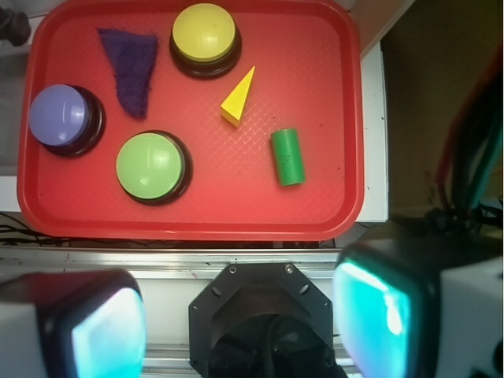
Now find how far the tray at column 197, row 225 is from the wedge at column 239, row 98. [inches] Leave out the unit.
5.9
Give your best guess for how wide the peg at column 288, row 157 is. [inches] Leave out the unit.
1.2
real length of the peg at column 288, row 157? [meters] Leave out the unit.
0.062
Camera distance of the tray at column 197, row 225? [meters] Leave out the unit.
0.301
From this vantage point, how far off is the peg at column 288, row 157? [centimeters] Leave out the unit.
28.3
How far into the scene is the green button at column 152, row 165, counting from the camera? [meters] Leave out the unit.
0.270
